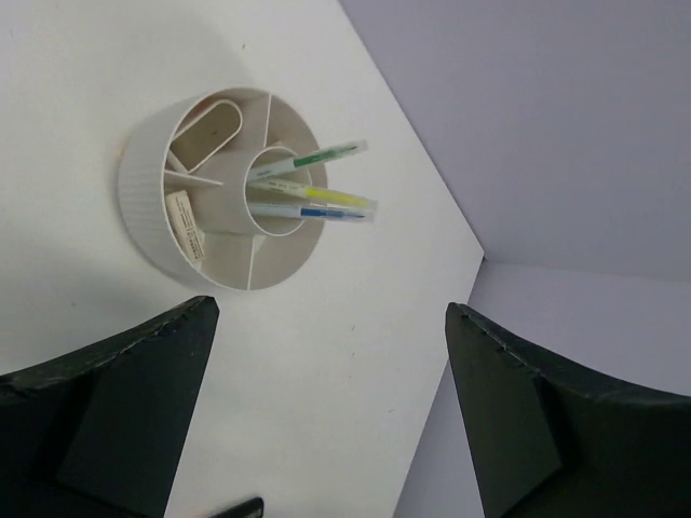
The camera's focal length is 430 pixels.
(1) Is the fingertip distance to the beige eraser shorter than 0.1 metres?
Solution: no
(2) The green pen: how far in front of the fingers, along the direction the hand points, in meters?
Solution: roughly 0.159 metres
